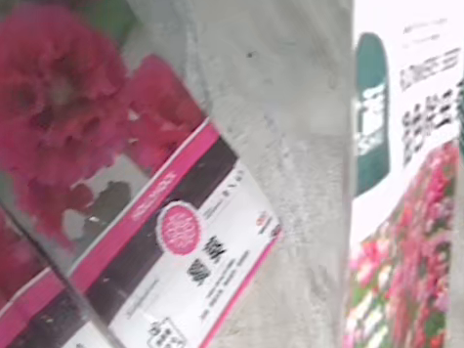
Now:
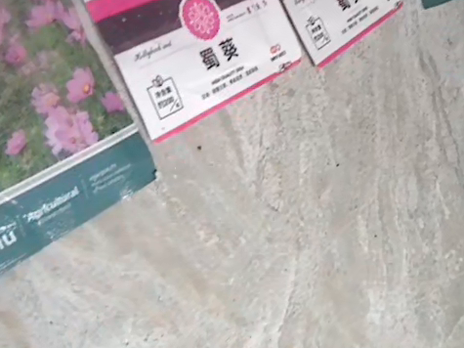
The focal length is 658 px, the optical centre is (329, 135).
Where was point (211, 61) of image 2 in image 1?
out of view
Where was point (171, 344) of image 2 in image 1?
out of view
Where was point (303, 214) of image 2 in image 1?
out of view
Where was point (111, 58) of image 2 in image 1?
out of view
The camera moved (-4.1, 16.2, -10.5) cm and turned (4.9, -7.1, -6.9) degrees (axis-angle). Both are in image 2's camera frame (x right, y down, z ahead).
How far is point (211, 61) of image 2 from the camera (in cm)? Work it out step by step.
Match in image 1: out of view, so can't triangulate
Estimated depth ≈ 34.0 cm
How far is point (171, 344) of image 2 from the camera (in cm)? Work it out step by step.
Match in image 1: out of view, so can't triangulate
Estimated depth ≈ 29.6 cm
